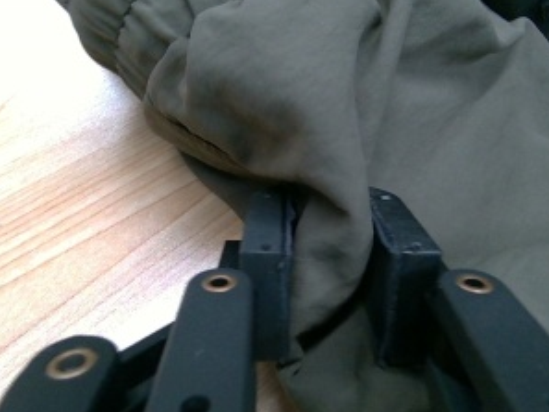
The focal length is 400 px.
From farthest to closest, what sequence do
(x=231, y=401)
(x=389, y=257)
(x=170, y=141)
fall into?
(x=170, y=141)
(x=389, y=257)
(x=231, y=401)

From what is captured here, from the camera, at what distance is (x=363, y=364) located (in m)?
0.084

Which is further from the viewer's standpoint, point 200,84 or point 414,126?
point 414,126

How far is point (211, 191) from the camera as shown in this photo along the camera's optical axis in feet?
0.343

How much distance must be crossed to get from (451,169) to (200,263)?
0.264 ft

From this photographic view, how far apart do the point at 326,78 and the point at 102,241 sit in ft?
0.242

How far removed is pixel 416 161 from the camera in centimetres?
12.3

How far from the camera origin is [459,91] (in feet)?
0.462

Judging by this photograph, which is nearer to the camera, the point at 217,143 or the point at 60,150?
the point at 217,143

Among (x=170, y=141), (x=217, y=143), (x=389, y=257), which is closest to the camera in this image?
(x=389, y=257)

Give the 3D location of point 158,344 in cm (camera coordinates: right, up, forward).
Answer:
(-2.0, -2.4, 6.9)

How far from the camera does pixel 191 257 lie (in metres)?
0.112

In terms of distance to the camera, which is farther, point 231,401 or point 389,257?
point 389,257

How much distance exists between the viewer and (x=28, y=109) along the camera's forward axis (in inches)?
5.07

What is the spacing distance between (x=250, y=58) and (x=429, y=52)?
8.2 centimetres

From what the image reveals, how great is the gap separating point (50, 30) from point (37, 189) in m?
0.067

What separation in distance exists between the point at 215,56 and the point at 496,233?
0.092 m

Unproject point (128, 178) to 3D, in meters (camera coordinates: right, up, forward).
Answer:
(-0.044, 0.008, 0.122)

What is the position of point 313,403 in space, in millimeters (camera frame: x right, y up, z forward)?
(8, -39, 79)

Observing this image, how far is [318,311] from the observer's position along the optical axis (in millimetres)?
85

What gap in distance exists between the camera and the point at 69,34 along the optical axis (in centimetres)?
14.6

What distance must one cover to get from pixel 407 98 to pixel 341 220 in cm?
6.9

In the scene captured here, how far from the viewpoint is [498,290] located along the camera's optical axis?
0.068 metres
